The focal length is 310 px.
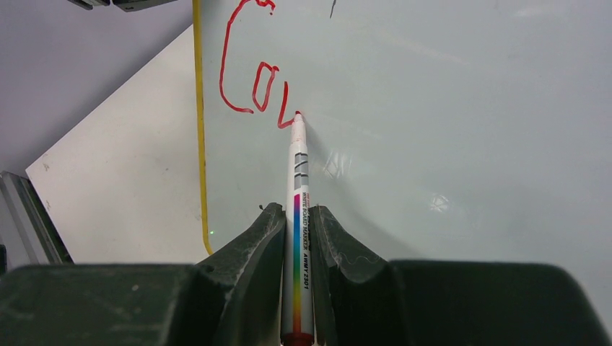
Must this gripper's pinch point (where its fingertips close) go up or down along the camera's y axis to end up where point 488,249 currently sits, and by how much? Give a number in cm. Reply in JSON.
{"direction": "down", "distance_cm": 2.0}

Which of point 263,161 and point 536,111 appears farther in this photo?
point 263,161

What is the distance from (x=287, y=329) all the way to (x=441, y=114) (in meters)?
0.113

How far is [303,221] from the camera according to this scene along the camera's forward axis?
12.3 centimetres

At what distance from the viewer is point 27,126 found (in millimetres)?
442

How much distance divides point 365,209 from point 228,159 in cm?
10.8

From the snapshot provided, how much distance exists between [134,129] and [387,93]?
390 millimetres

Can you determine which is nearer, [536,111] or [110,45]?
[536,111]

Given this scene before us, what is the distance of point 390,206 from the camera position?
0.175m

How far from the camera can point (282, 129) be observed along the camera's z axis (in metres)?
0.196

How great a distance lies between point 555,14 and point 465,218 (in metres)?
0.092

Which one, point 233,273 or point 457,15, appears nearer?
point 233,273

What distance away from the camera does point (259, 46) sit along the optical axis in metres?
0.184

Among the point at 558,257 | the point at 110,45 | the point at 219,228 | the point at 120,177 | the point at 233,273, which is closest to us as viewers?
the point at 233,273

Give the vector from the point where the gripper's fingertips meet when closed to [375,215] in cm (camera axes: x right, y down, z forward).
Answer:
(4.5, 0.7, 3.3)

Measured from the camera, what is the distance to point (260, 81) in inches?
7.57

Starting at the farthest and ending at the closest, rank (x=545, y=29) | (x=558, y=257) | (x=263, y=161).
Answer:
(x=263, y=161) → (x=558, y=257) → (x=545, y=29)

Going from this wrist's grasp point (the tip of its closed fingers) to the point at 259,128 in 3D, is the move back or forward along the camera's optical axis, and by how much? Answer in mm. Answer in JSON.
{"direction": "forward", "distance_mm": 56}

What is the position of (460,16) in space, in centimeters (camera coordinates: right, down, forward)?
(6.4, -6.4, 12.7)

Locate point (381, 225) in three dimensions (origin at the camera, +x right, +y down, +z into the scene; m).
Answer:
(0.045, 0.031, 0.183)

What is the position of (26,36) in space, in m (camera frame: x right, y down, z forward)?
(-0.350, -0.172, 0.391)

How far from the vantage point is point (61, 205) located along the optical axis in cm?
40.1

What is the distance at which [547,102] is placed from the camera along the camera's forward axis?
0.399ft

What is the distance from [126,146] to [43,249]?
15.5 cm

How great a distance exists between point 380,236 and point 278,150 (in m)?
0.083

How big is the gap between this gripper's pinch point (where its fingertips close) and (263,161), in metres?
0.074

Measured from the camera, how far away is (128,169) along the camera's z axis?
1.311 ft
